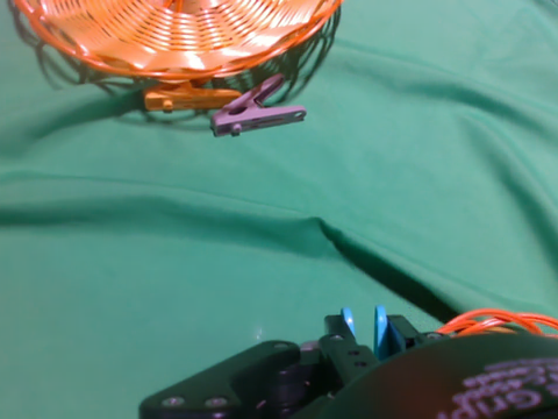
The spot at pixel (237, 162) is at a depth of 12 in.
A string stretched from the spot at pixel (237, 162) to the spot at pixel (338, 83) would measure 3 in.
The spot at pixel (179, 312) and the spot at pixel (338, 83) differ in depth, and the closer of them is the spot at pixel (179, 312).
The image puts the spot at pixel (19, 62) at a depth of 12 in.
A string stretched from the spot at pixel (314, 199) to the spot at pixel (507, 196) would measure 5 in.
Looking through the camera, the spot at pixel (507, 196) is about 13 in away.
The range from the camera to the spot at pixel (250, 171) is 12 in.
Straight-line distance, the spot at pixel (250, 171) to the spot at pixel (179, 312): 4 in.
